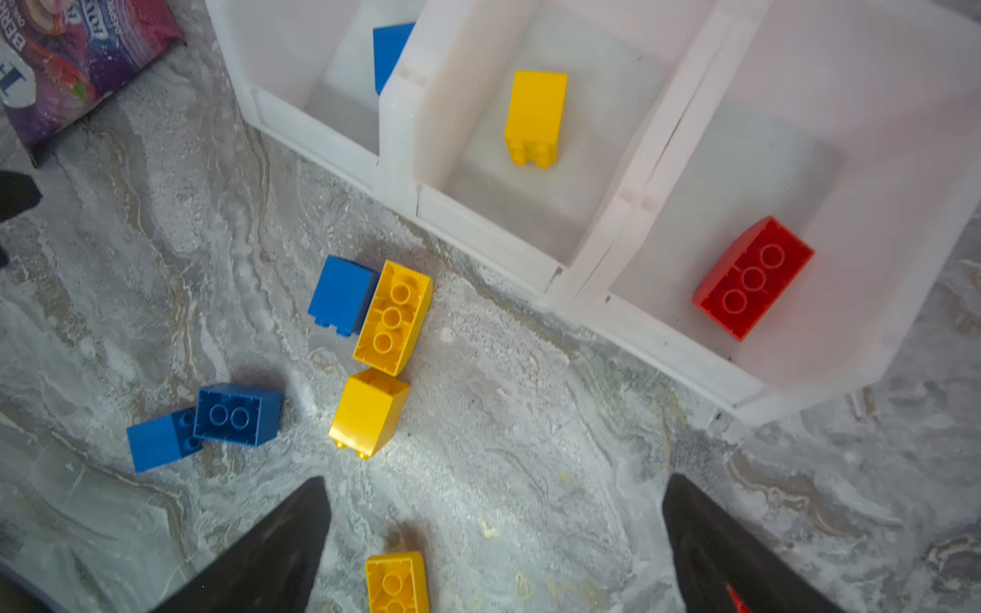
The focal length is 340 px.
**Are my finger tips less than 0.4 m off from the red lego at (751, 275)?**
Yes.

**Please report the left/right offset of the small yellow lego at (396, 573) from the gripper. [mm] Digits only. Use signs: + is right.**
-62

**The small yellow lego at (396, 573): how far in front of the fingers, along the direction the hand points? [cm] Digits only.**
6.3

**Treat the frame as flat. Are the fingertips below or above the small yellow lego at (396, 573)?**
Above.

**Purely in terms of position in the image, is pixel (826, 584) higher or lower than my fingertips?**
Lower.

